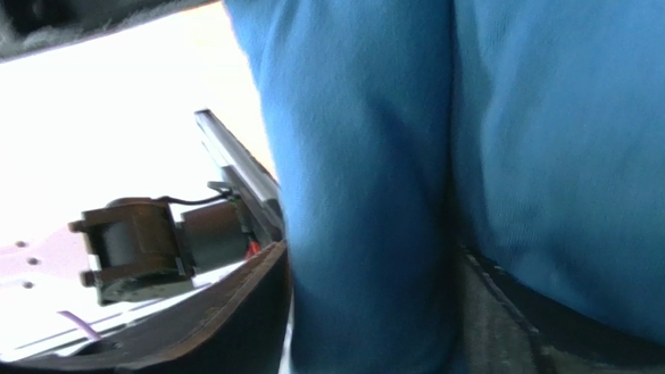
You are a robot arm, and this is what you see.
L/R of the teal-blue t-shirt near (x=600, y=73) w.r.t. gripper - right
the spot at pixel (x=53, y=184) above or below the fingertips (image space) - above
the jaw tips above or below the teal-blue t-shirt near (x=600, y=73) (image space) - below
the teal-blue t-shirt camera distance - 8.9 cm
